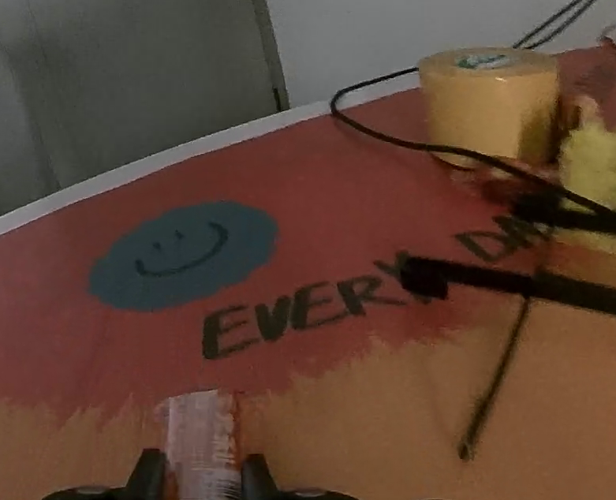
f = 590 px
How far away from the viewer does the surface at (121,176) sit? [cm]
roughly 38.4 cm

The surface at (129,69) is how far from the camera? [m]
roughly 1.679 m

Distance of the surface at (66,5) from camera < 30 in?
no

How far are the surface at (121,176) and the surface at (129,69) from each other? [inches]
roughly 56.9 in

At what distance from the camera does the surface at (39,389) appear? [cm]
roughly 21.6 cm

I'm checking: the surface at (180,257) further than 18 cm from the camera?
yes

